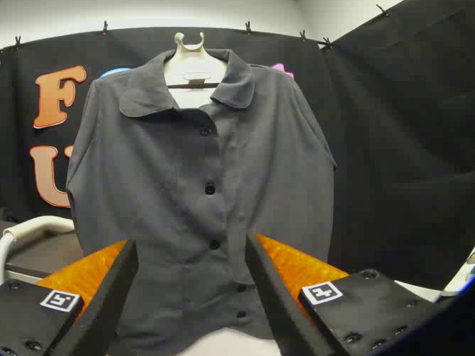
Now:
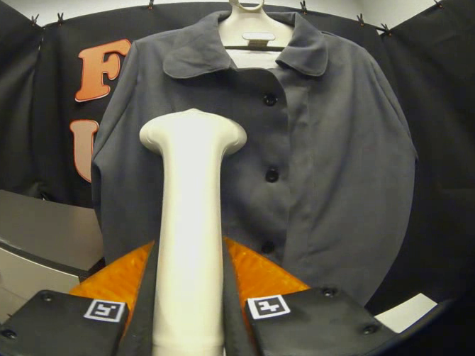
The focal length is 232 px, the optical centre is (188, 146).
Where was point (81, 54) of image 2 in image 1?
[38, 80]
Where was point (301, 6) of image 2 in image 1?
[246, 26]
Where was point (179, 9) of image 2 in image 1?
[131, 34]
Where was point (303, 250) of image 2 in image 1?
[244, 245]
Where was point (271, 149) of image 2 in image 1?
[207, 169]
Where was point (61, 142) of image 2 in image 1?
[21, 168]
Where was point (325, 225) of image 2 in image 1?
[259, 225]
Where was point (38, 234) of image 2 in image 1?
[21, 252]
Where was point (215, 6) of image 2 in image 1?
[165, 32]
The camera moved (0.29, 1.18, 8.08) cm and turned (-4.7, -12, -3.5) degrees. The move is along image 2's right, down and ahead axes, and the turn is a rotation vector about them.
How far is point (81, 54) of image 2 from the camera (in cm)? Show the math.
In image 1: (38, 80)
Lens distortion: too large to triangulate
Estimated depth ≈ 105.0 cm
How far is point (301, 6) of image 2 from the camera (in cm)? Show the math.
In image 1: (246, 26)
Lens distortion: too large to triangulate
Estimated depth ≈ 97.1 cm
